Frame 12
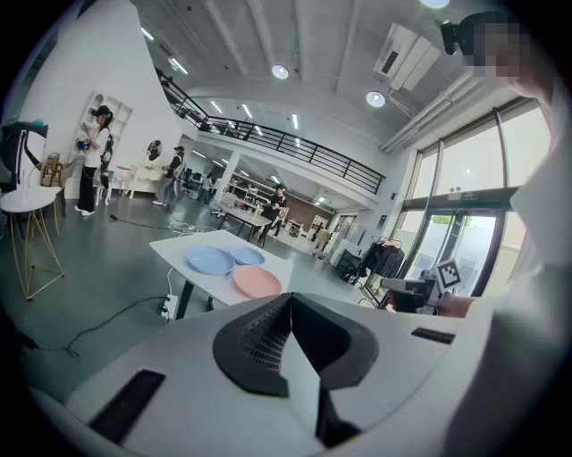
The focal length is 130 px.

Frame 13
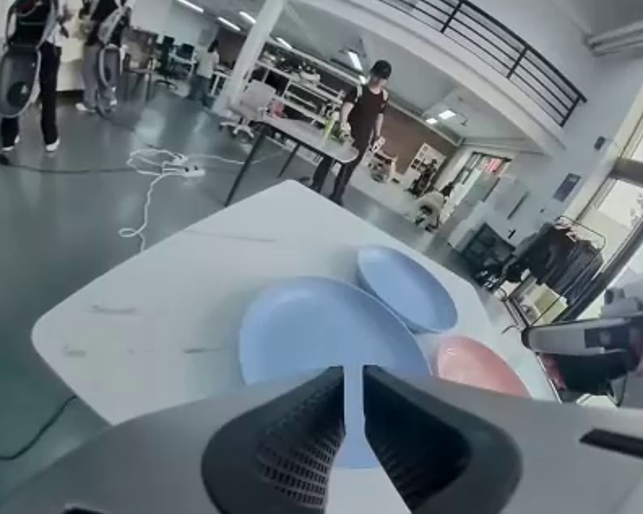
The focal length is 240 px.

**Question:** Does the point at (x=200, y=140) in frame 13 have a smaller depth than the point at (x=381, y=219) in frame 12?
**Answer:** Yes.

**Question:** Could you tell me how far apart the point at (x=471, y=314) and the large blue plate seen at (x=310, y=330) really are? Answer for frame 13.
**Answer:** Approx. 0.49 meters.

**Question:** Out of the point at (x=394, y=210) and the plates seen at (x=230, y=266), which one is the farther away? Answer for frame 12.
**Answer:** The point at (x=394, y=210).

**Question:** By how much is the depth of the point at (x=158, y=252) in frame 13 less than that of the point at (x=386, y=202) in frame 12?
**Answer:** 3.30 meters.

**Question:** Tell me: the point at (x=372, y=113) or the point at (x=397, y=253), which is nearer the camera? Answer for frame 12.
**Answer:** The point at (x=397, y=253).

